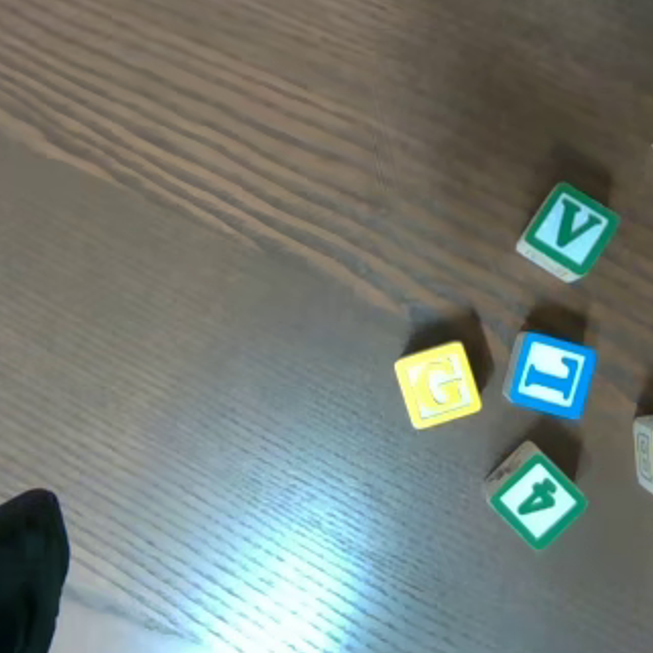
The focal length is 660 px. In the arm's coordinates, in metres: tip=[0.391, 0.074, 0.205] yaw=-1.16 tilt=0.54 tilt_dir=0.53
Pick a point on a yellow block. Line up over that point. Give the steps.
Yellow block: pixel (434, 371)
Going straight down, the gripper lands at: (404, 412)
Error right in the image ~ 0.013 m
Error up in the image ~ 0.017 m
Image right, in the arm's axes = (cos(yaw), sin(yaw)) = (cos(-1.16), sin(-1.16)) = (0.399, -0.917)
Image up, in the arm's axes = (-sin(yaw), cos(yaw)) = (0.917, 0.399)
Move = error right * image right + error up * image up = 0.013 * (0.399, -0.917) + 0.017 * (0.917, 0.399) = (0.021, -0.005) m
New position = tip + move = (0.391, 0.074) + (0.021, -0.005) = (0.412, 0.069) m
Distance to move = sqrt(0.021**2 + (-0.005)**2) = 0.022 m
Lined up already (within 0.02 m)? 0.022 >= 0.02, so no
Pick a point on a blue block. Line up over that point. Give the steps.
Blue block: pixel (550, 367)
Going straight down, the gripper lands at: (404, 412)
Error right in the image ~ 0.061 m
Error up in the image ~ 0.019 m
Image right, in the arm's axes = (cos(yaw), sin(yaw)) = (cos(-1.16), sin(-1.16)) = (0.399, -0.917)
Image up, in the arm's axes = (-sin(yaw), cos(yaw)) = (0.917, 0.399)
Move = error right * image right + error up * image up = 0.061 * (0.399, -0.917) + 0.019 * (0.917, 0.399) = (0.042, -0.048) m
New position = tip + move = (0.391, 0.074) + (0.042, -0.048) = (0.433, 0.026) m
Distance to move = sqrt(0.042**2 + (-0.048)**2) = 0.064 m
Lined up already (within 0.02 m)? 0.064 >= 0.02, so no
